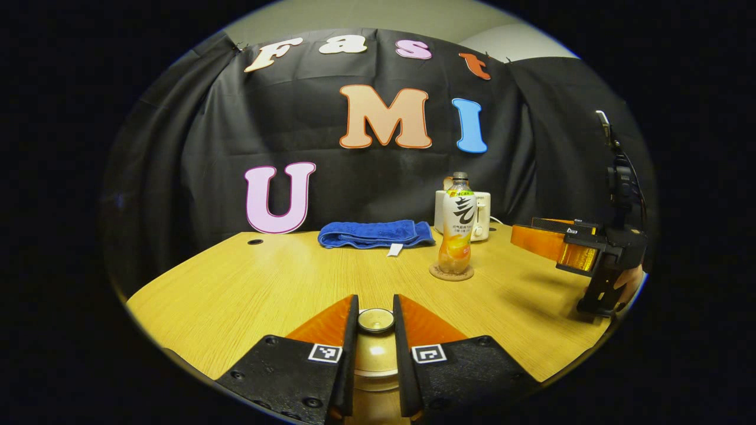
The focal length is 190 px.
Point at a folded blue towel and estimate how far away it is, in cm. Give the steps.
Pixel: (375, 234)
Edges: (317, 236), (430, 232)
Span in the image = √((430 - 317)² + (236 - 232)²) = 113 px
True span ≈ 36.1 cm
Distance = focal length × true span / span in the image = 190 × 36.1 / 113 = 60.7 cm
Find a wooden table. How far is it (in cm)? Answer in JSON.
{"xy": [248, 283], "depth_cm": 26.6}
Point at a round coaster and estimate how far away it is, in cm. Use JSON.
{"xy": [449, 277], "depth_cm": 31.6}
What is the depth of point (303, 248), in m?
0.494
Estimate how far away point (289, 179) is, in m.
0.676
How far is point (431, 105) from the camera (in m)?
0.646
